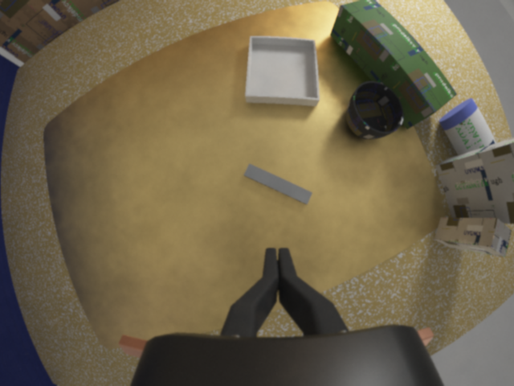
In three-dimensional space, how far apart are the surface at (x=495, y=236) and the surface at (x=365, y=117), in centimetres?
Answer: 21.9 centimeters
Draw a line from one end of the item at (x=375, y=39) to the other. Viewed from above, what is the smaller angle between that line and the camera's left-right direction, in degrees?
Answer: 57 degrees
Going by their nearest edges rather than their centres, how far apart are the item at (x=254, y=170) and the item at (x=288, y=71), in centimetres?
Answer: 8.1 centimeters
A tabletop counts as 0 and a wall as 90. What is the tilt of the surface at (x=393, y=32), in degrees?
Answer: 0 degrees
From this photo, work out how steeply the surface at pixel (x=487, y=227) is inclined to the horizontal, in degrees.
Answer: 90 degrees
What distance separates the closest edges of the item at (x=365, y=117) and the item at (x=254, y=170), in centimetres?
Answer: 9.5 centimeters
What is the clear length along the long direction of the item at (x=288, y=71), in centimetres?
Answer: 9.5 centimeters
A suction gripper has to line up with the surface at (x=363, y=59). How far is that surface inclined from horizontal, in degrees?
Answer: 90 degrees
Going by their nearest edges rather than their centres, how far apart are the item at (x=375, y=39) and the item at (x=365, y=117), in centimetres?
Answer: 1.6 centimeters
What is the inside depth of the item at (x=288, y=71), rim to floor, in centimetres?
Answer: 1.5 centimeters
